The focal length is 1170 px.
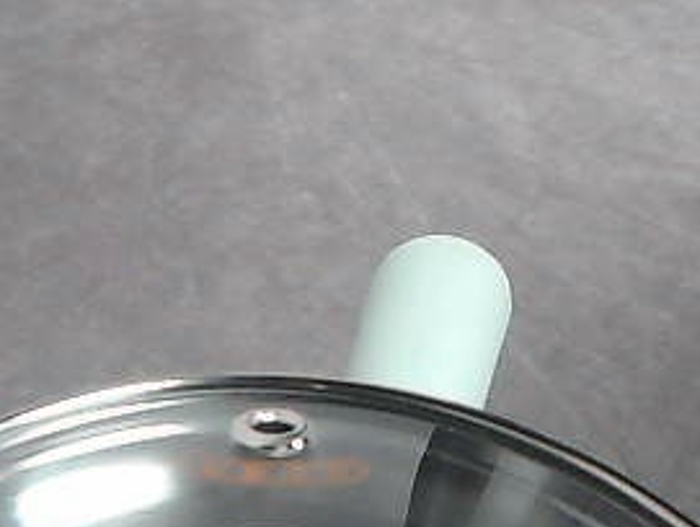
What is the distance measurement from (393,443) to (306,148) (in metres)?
0.348

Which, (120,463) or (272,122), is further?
(272,122)

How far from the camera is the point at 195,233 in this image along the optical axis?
1.512ft

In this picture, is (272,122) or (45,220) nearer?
(45,220)

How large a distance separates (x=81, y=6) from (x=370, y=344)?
1.389ft

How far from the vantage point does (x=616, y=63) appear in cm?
59.1

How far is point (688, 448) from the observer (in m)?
0.388

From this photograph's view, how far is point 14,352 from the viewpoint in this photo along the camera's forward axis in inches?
15.77

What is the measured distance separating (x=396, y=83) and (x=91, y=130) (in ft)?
0.477

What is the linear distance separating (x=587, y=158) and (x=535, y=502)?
366 millimetres

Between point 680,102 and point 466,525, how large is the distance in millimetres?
430

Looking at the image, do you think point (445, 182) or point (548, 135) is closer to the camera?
point (445, 182)

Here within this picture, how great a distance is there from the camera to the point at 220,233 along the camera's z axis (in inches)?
18.19

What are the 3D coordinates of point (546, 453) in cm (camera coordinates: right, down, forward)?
(2.9, 2.8, 17.5)

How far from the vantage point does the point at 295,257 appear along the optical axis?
1.491 ft

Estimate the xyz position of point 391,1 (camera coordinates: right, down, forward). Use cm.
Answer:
(2.1, -13.7, 62.9)

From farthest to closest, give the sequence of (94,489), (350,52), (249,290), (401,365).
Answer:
(350,52), (249,290), (401,365), (94,489)

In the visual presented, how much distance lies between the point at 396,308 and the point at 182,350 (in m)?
0.178

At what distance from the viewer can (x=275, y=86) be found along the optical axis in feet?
1.819

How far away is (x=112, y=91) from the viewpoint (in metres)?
0.544

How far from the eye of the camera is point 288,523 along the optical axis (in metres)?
0.169

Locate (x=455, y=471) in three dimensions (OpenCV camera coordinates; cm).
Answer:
(1.6, 3.1, 17.5)

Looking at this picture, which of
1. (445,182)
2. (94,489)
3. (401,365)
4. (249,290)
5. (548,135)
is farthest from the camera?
(548,135)
